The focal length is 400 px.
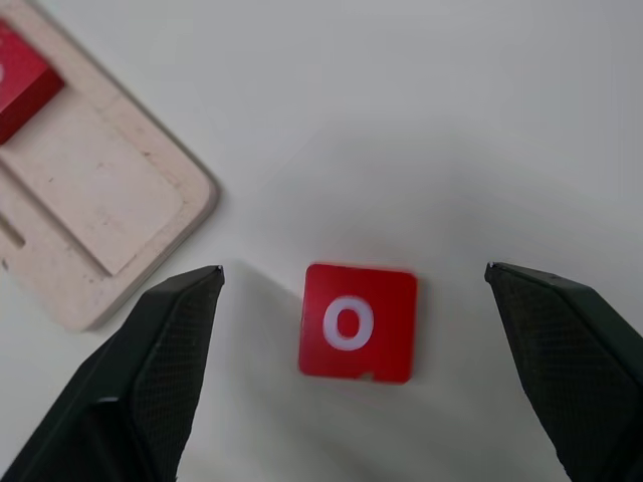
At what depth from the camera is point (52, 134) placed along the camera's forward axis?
0.121 meters

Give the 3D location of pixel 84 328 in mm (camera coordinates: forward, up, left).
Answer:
(112, -25, 66)

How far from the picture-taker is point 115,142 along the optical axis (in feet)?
0.390

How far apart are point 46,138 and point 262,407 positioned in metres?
0.104

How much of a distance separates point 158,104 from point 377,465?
0.410 feet

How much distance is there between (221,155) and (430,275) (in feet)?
0.237

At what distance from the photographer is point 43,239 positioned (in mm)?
114

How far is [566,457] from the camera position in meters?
0.071

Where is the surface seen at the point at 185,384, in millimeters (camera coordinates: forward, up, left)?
(74, -27, 25)

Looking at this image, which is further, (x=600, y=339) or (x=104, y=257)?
(x=104, y=257)

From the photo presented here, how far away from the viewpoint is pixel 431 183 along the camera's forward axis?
4.64 inches

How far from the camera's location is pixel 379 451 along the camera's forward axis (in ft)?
0.359

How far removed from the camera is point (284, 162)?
0.120m

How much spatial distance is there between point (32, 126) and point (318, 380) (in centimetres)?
11.7

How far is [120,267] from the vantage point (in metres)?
0.115

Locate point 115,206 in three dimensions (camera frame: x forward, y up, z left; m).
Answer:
(0.117, 0.010, 0.060)

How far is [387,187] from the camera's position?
4.65 inches

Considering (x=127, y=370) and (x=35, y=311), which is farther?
(x=35, y=311)

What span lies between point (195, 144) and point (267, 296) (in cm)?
5.2

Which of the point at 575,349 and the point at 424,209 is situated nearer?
the point at 575,349
